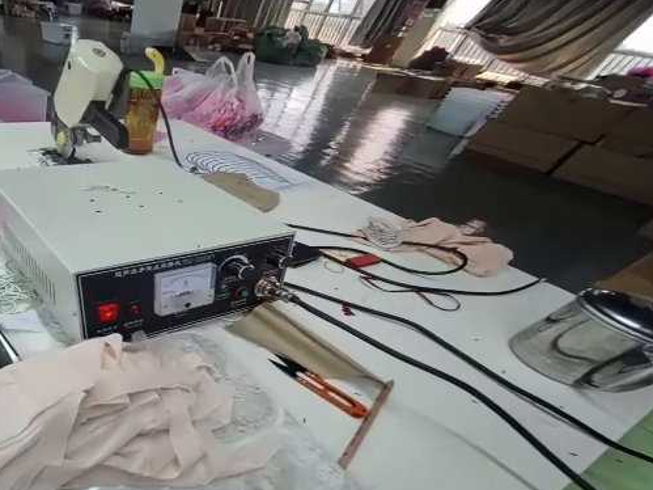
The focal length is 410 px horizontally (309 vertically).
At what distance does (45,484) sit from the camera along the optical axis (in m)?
0.193

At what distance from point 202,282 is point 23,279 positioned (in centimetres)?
21.5

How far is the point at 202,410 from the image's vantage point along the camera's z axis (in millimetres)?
316

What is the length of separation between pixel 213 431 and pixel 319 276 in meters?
0.373

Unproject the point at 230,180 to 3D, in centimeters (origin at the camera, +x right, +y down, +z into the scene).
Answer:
(-18.3, -17.6, 88.2)

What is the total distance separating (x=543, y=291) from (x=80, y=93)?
33.15 inches

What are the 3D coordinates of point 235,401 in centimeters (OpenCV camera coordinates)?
(-6.7, 18.0, 34.8)

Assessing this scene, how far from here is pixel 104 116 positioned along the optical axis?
2.115 feet

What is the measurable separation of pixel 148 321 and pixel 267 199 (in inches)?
21.33

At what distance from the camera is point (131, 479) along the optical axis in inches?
9.04

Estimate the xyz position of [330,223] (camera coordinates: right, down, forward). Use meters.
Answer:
(0.005, -0.050, 0.837)

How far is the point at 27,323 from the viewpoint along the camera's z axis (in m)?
0.333

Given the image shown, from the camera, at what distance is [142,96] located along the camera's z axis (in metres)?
0.842

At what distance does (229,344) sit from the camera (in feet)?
1.383

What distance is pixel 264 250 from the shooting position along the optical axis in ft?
1.520

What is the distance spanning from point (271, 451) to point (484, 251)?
2.132ft

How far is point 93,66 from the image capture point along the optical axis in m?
0.612
